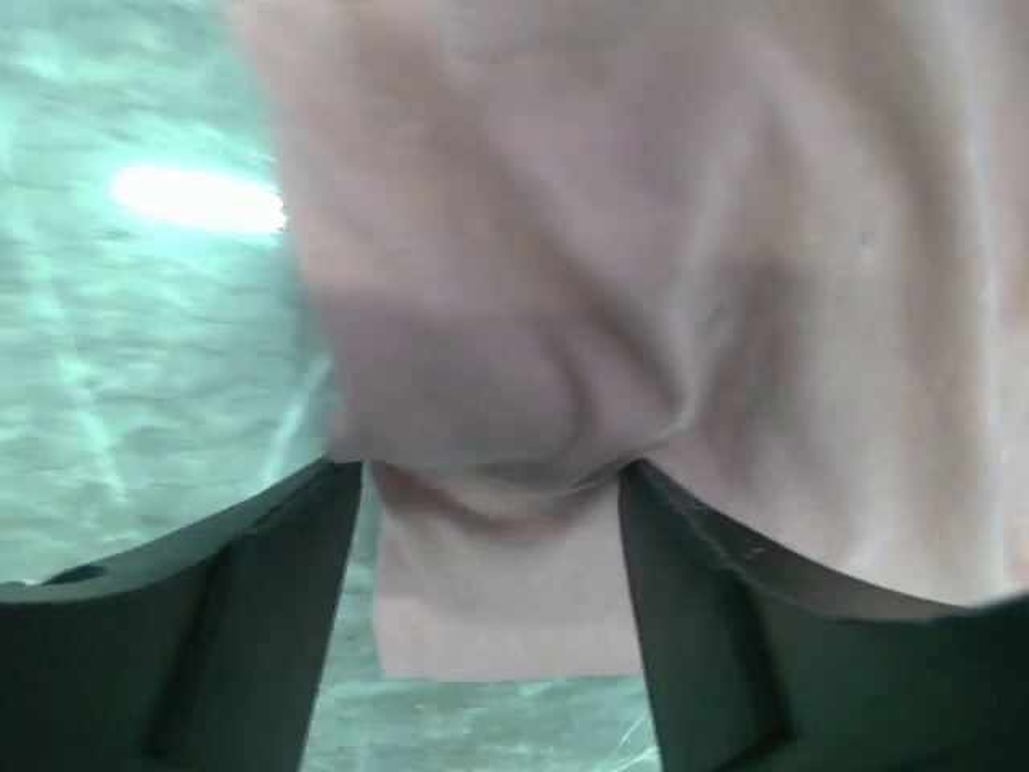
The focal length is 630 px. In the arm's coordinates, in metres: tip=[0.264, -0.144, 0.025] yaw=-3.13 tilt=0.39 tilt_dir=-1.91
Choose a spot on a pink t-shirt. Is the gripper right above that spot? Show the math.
Pink t-shirt: pixel (643, 242)
Going straight down, the gripper lands at: (487, 464)
Offset right in the picture ≈ 0.029 m
Offset up in the picture ≈ 0.056 m
Picture right, in the arm's axes = (cos(yaw), sin(yaw)) = (cos(-3.13), sin(-3.13)) = (-1.000, -0.012)
Picture up, in the arm's axes = (-sin(yaw), cos(yaw)) = (0.012, -1.000)
Move = offset right × picture right + offset up × picture up = 0.029 × (-1.000, -0.012) + 0.056 × (0.012, -1.000) = (-0.028, -0.056) m
New position = tip + move = (0.264, -0.144) + (-0.028, -0.056) = (0.236, -0.200) m
Distance to move = √((-0.028)² + (-0.056)²) = 0.063 m
Lined up (within 0.02 m)? 0.063 ≥ 0.02, so no
